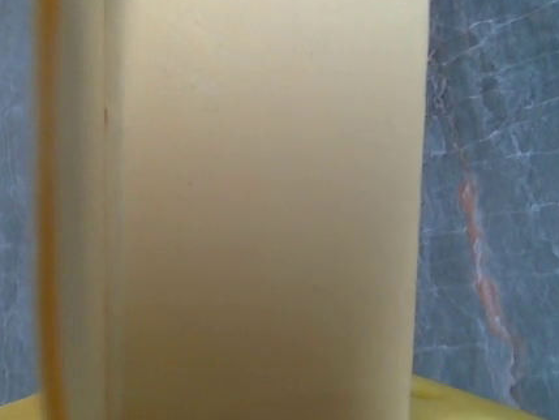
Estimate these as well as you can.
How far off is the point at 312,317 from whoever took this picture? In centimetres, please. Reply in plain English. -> The point at 312,317 is at a depth of 5.9 centimetres.
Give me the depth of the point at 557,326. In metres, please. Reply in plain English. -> From the lens, the point at 557,326 is about 0.165 metres away.
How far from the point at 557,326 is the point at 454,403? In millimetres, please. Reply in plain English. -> Measured point to point, the point at 454,403 and the point at 557,326 are 107 millimetres apart.
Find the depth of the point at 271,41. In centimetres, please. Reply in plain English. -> Looking through the camera, the point at 271,41 is about 5.7 centimetres away.
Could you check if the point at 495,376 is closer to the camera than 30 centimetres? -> yes
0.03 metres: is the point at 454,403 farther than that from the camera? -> yes
